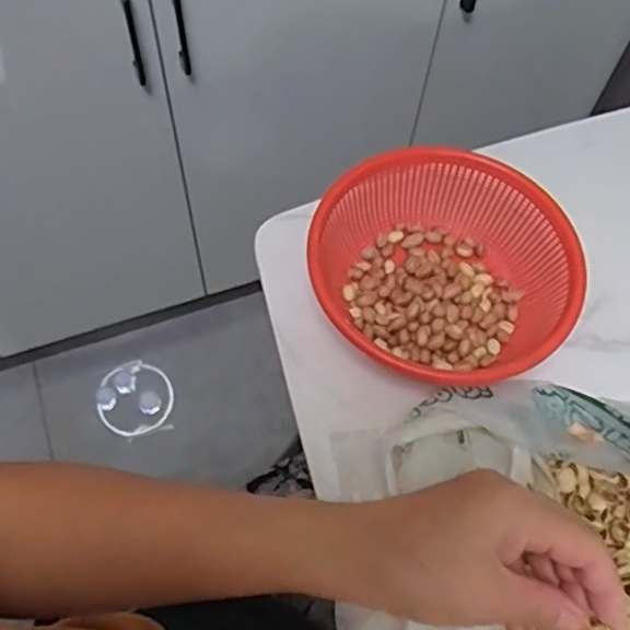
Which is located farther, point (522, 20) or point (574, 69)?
point (574, 69)

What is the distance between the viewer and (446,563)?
0.897 ft

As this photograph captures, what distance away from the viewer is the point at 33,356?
1.22 meters

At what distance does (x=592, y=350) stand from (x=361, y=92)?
0.63 metres

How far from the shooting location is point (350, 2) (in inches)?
33.08

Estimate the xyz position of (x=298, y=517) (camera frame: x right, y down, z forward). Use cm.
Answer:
(-0.8, 9.0, 29.2)

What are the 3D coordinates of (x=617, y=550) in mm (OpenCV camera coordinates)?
(173, 134, 375)

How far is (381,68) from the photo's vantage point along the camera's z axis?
940 millimetres

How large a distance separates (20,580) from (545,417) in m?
0.30

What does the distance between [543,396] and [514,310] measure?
8.1 cm

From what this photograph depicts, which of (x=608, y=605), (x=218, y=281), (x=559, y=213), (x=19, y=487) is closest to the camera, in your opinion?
(x=608, y=605)

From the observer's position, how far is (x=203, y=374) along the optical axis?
1.29 metres

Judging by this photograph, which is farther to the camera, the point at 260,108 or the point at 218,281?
the point at 218,281

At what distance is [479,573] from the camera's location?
274 mm

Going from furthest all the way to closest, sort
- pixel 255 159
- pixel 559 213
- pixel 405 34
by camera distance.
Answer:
pixel 255 159 > pixel 405 34 > pixel 559 213

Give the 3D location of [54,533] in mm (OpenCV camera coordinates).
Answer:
(-122, 102, 306)

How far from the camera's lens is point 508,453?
397 millimetres

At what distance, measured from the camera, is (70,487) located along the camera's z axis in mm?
324

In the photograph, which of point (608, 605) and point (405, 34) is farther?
point (405, 34)

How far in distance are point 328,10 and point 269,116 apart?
6.86 inches

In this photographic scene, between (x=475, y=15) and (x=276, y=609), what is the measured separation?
2.600 feet

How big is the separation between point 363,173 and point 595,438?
231 mm

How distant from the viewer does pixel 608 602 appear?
28.5cm
